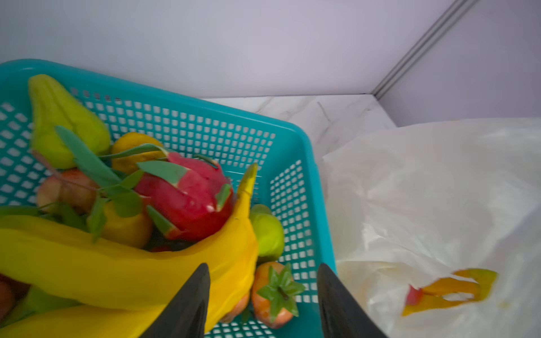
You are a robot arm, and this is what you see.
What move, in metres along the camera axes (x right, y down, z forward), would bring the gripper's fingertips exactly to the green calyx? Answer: (0.009, 0.070, 0.097)
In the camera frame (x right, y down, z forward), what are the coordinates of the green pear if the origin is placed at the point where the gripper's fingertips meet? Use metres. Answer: (-0.214, -0.099, 0.103)
